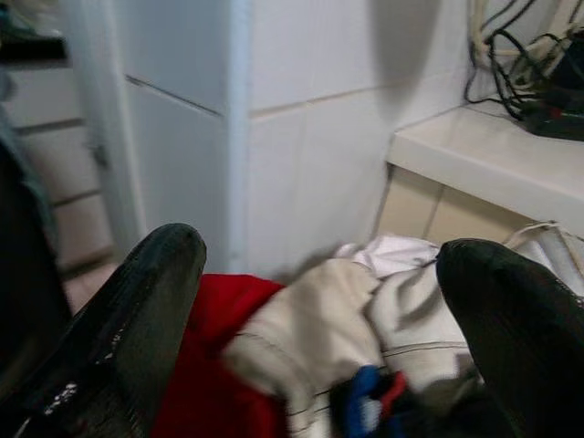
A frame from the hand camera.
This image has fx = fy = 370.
- the red garment at (220, 384) camera distance: 6.5 inches
- the point at (396, 28) depth estimate: 12.0 inches
- the point at (415, 337) range from camera: 7.4 inches
- more distant of the point at (316, 47) / the point at (523, 339): the point at (316, 47)
- range to the point at (178, 58): 9.2 inches
- the point at (192, 291) camera range: 3.7 inches
- the point at (415, 337)–the point at (360, 327) distance: 1.1 inches
- dist the red garment at (220, 384) to the point at (316, 47): 8.1 inches
